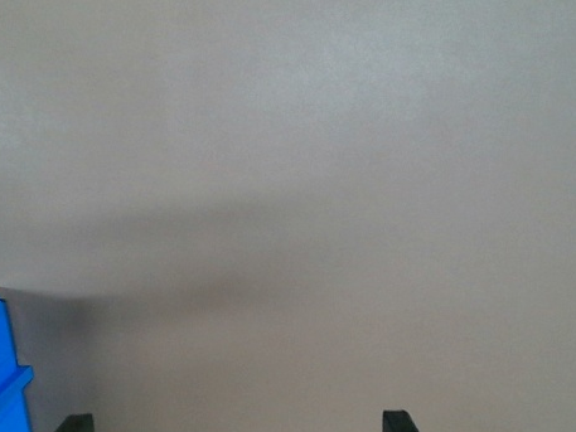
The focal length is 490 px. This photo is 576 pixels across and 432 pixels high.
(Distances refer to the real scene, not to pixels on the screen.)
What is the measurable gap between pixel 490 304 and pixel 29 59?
64.1 cm

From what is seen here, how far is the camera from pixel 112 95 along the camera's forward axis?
0.58 meters

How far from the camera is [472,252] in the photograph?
2.012ft

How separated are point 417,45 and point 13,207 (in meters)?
0.53

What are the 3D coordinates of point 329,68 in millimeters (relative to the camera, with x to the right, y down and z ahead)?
(47, -169, 574)

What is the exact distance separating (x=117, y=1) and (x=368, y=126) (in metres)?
0.32

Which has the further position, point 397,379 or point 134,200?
point 397,379

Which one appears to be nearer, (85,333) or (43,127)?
(43,127)

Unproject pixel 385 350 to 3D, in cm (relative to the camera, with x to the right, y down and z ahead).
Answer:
(12.8, 17.8, 63.8)

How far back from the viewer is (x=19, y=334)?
2.090 ft

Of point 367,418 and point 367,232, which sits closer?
point 367,232

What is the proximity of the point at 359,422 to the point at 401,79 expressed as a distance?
0.45 metres

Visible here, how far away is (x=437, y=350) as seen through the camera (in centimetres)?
63.8

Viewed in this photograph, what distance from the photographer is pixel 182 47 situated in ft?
1.87

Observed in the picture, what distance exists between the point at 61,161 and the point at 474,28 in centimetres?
51.1

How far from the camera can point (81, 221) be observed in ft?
2.00

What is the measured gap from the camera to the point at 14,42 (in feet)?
1.86

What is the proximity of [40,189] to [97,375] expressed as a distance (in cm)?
26.2

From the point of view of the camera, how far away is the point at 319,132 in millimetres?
588

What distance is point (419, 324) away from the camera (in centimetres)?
63.1

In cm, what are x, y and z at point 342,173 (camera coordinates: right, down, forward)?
(6.5, -5.1, 59.6)
